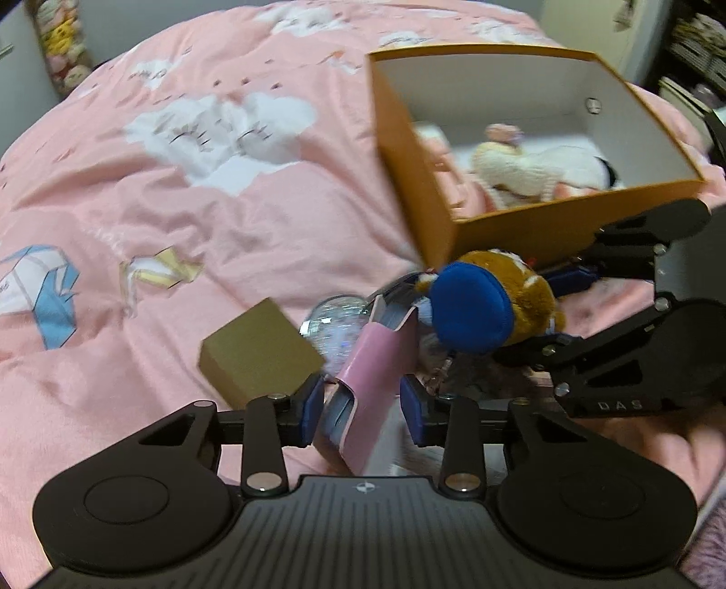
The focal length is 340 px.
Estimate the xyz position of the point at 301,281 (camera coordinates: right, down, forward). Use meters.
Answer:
(-0.050, -0.018, 0.264)

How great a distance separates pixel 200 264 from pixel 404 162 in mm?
195

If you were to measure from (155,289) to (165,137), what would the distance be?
0.19 meters

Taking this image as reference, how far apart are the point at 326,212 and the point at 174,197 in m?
0.15

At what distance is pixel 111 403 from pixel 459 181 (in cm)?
29.3

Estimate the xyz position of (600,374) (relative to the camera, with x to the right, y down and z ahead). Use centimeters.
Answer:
(9.9, 3.0, 11.6)

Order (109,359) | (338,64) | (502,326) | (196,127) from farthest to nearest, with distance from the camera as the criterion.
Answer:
(338,64) > (196,127) > (109,359) > (502,326)

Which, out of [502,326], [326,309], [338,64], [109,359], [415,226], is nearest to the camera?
[502,326]

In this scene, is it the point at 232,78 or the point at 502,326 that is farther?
the point at 232,78

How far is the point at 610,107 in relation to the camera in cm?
28.5

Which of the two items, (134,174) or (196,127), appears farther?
(196,127)

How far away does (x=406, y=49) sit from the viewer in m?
0.26

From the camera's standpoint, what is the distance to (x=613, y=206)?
208 millimetres

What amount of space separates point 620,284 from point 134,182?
1.609 ft

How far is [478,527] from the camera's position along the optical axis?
0.156 ft

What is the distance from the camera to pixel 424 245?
10.87 inches

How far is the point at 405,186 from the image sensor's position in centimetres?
28.4

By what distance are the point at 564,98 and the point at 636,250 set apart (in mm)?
342

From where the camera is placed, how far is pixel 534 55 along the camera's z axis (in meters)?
0.27

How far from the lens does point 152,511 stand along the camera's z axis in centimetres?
4.4

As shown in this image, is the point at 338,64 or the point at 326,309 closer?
the point at 326,309

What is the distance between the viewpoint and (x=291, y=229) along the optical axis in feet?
0.92

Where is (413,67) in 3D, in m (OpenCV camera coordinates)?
(0.049, -0.241, 0.282)
